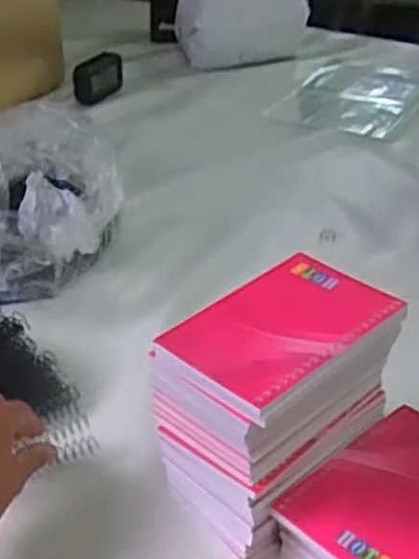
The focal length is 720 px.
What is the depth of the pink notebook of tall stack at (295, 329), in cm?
41.3
